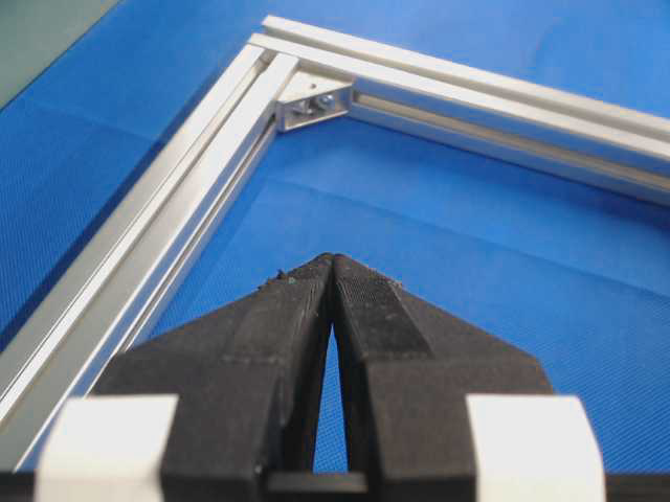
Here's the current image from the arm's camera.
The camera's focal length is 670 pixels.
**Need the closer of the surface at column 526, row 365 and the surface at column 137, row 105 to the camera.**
The surface at column 526, row 365.

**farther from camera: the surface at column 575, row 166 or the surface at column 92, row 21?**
The surface at column 92, row 21.

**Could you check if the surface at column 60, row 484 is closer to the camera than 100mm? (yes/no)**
Yes.

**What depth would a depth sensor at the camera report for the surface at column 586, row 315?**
Approximately 280mm.

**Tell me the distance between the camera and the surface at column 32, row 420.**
Approximately 222mm.

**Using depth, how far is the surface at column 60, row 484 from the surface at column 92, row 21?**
Approximately 404mm.

